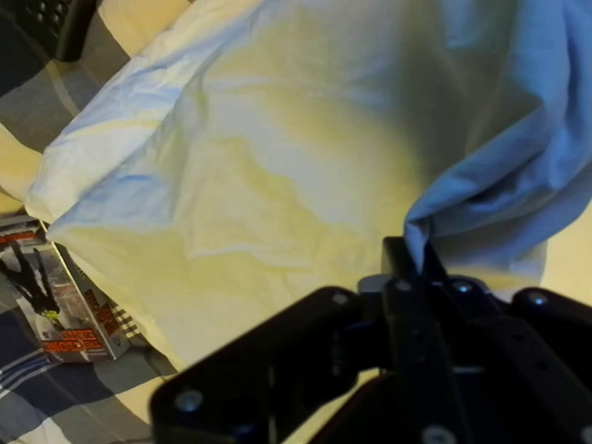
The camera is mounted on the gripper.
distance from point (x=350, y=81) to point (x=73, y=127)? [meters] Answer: roughly 0.247 m
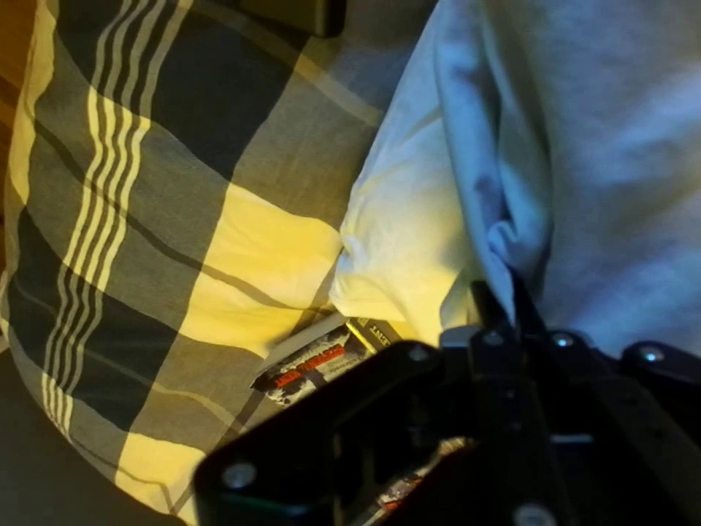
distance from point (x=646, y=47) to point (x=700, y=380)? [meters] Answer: roughly 0.093 m
